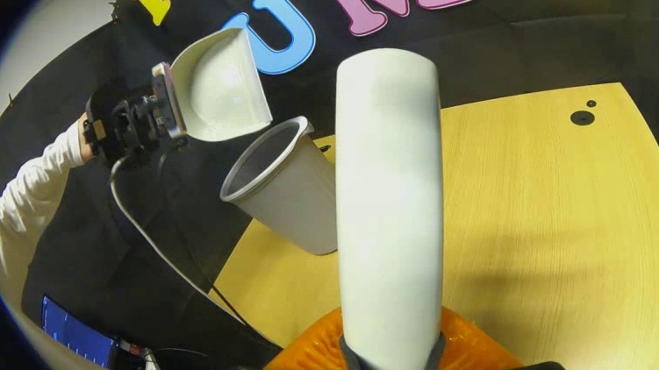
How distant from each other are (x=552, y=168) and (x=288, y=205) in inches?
18.65

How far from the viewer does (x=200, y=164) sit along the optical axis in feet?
3.02

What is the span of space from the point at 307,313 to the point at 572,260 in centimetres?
45.5

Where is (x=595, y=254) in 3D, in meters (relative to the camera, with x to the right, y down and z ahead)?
(0.342, 0.107, 0.236)

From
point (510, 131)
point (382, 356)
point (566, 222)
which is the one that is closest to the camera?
point (382, 356)

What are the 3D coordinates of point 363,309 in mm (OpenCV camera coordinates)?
(10, 50, 91)

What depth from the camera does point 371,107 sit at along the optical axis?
0.307 feet

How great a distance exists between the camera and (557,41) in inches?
14.99

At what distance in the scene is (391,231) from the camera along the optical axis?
8.9cm

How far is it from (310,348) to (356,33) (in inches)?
27.47

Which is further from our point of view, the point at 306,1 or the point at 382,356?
the point at 306,1

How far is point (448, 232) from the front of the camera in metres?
0.43

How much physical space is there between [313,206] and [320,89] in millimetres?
457

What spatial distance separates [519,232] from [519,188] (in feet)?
0.33

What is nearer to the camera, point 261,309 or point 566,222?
point 566,222

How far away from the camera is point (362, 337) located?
9.1 centimetres

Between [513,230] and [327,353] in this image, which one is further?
[513,230]

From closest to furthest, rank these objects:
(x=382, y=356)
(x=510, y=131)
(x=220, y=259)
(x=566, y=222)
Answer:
(x=382, y=356) → (x=566, y=222) → (x=510, y=131) → (x=220, y=259)

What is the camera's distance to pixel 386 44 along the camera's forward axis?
591mm

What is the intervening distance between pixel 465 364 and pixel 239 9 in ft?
2.92

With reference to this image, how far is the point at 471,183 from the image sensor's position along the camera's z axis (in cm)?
47.4

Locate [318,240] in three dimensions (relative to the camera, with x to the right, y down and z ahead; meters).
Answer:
(-0.025, 0.123, 0.544)

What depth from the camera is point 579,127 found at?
38.5 centimetres
